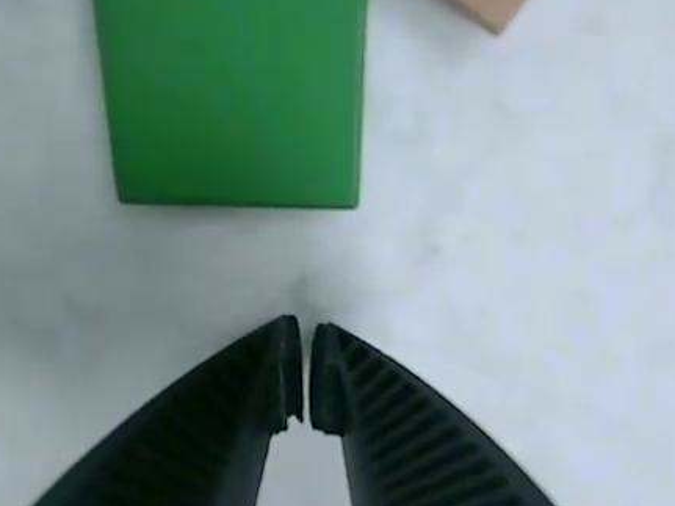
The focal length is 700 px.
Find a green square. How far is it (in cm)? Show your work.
Location: (231, 41)
Edge pixels: (103, 70), (363, 76)
Size in the image = √((363 − 103)² + (76 − 70)²) = 260 px
Physical size ≈ 3.5 cm
Depth = focal length × physical size / size in the image = 700 × 3.5 / 260 = 9.4 cm
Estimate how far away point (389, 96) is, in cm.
10.7
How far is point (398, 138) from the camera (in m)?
0.109
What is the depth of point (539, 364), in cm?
12.4
